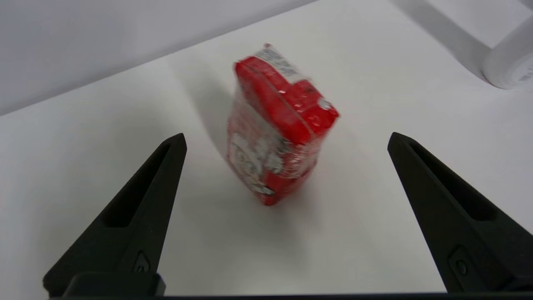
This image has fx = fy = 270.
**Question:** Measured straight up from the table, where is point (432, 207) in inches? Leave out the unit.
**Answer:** 3.7

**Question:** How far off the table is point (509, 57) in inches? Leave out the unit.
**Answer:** 1.1

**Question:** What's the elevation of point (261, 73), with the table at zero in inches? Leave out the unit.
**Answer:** 3.4

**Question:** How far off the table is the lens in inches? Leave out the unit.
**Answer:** 7.1

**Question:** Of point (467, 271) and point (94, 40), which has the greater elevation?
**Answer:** point (467, 271)

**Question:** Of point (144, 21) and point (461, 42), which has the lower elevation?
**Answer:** point (461, 42)

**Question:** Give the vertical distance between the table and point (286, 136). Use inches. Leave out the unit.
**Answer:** 3.3

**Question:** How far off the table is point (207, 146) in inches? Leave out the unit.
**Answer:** 0.0

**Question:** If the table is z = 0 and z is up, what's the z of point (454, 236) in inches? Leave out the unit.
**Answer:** 4.0

